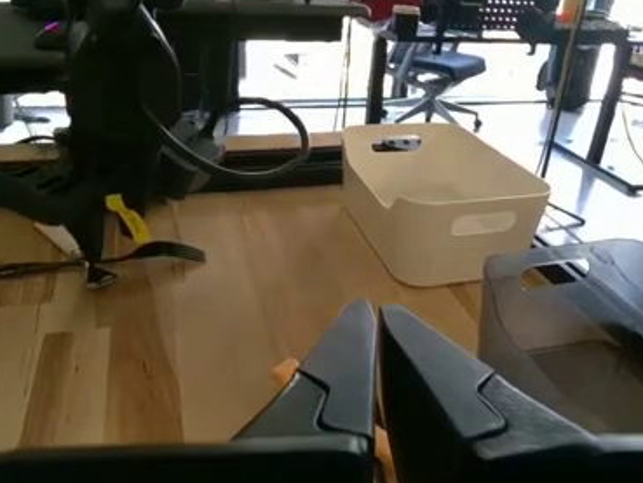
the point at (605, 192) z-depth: 2922 millimetres.
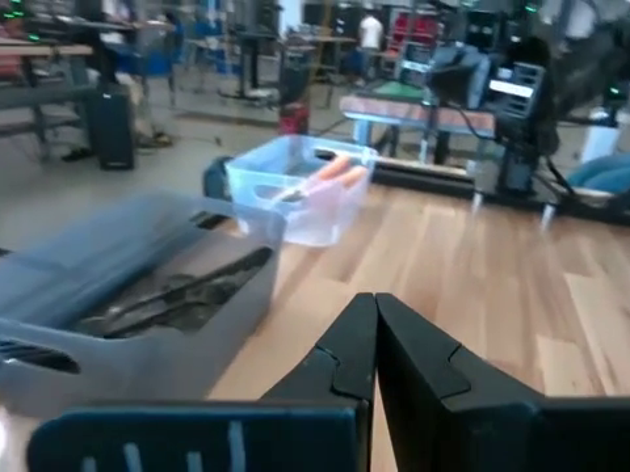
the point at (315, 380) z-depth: 62 millimetres.
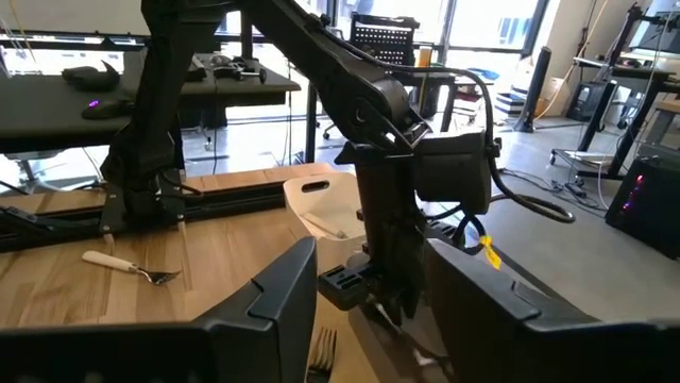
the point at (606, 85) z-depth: 3178 millimetres.
